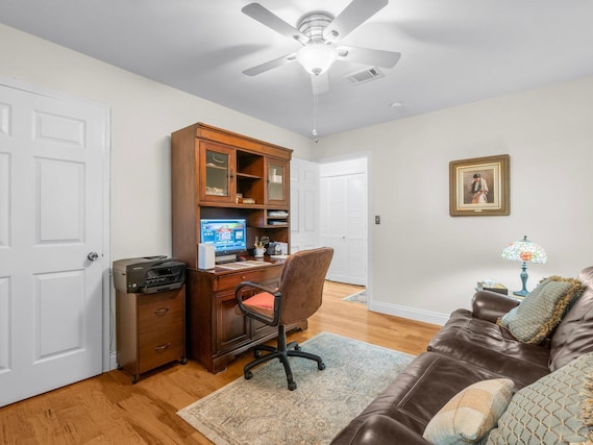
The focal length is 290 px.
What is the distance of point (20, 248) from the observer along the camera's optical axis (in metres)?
1.98

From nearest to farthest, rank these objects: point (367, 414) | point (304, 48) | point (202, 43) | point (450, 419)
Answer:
point (450, 419), point (367, 414), point (304, 48), point (202, 43)

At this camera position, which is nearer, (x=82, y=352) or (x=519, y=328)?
(x=519, y=328)

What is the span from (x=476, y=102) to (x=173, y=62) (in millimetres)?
3118

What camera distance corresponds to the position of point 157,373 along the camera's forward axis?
2.33 meters

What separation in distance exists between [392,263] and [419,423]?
2.89 m

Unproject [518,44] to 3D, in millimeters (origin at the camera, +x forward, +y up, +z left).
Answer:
(2186, 1315, -1634)

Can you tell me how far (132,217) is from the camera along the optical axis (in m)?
2.55

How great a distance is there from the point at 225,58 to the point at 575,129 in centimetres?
322

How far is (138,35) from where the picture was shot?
6.69 feet

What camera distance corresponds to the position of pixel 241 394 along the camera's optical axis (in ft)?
6.72

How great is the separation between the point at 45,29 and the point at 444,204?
3961mm

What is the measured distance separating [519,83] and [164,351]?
4.03 meters

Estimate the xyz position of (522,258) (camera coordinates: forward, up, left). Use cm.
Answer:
(263, -32, -200)

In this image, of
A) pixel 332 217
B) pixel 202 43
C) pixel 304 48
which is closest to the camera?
pixel 304 48

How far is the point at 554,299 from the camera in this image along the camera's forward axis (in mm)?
1753

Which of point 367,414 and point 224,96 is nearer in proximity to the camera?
point 367,414

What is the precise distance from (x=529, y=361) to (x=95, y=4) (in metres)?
3.23

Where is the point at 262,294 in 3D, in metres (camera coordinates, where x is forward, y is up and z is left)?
(2.63, -0.65, 0.32)

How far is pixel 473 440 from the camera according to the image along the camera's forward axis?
0.79 m

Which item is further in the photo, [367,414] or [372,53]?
[372,53]

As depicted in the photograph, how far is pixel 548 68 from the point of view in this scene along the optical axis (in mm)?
2538

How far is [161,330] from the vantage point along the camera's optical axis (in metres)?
2.35
